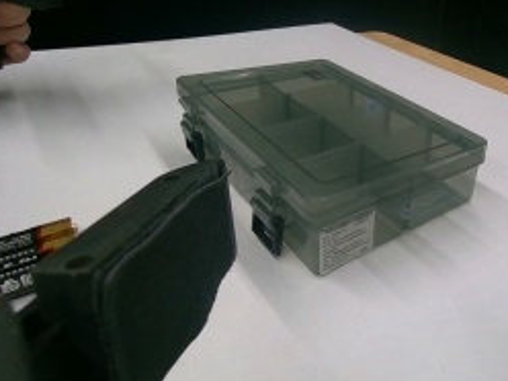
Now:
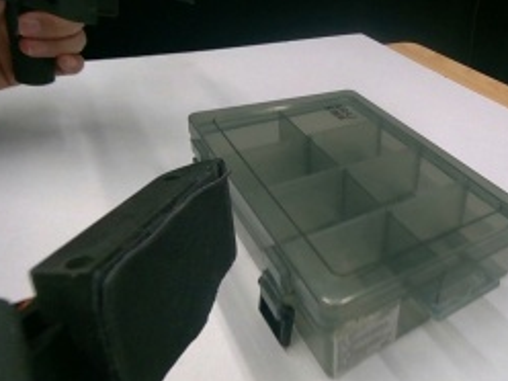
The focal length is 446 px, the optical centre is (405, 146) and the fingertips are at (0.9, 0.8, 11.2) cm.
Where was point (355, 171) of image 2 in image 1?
[331, 117]
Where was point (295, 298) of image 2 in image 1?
[285, 207]
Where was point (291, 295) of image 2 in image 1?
[281, 206]
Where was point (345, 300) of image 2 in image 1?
[328, 197]
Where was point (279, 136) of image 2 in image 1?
[261, 94]
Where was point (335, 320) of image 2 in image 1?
[319, 216]
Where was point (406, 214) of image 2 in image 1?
[378, 146]
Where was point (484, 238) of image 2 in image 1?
[445, 161]
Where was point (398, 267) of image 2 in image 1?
[372, 177]
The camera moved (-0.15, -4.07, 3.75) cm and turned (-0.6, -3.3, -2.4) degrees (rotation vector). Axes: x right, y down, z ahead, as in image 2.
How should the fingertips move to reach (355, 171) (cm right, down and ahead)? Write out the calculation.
In image 1: (331, 117)
Lens distortion: small
With the camera's turn undone = (331, 117) rotated by (0.6, 3.3, 2.4) degrees = (358, 110)
Disparity in y = 110 - 171 = -61 px
Pixels from centre = 110 - 146 = -36 px
Depth = (focal length × move down - pixels from centre × move ahead) / disparity = (446 × (-4.07) - (-36) × 3.75) / (-61) = (-1815.22 - (-135)) / (-61) = -1680.22 / (-61) = 27.5 cm
Right of the camera = (x - centre x) × depth / focal length = (355 - 405) × 27.5 / 446 = -3.1 cm
Down from the camera = (y - centre y) × depth / focal length = (171 - 146) × 27.5 / 446 = 1.5 cm
From the fingertips = (right, down, depth) - fingertips = (-3.1, 1.5, 27.5) - (0.9, 0.8, 11.2) = (-4.0, 0.7, 16.3) cm
Between the fingers? no
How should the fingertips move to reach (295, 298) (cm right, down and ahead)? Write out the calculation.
In image 1: (285, 207)
Lens distortion: small
With the camera's turn undone = (285, 207) rotated by (0.6, 3.3, 2.4) degrees = (310, 197)
Disparity in y = 197 - 298 = -101 px
Pixels from centre = 197 - 146 = 51 px
Depth = (focal length × move down - pixels from centre × move ahead) / disparity = (446 × (-4.07) - 51 × 3.75) / (-101) = (-1815.22 - 191.25) / (-101) = -2006.47 / (-101) = 19.9 cm
Right of the camera = (x - centre x) × depth / focal length = (295 - 405) × 19.9 / 446 = -4.9 cm
Down from the camera = (y - centre y) × depth / focal length = (298 - 146) × 19.9 / 446 = 6.8 cm
From the fingertips = (right, down, depth) - fingertips = (-4.9, 6.8, 19.9) - (0.9, 0.8, 11.2) = (-5.8, 6.0, 8.7) cm
Between the fingers? no
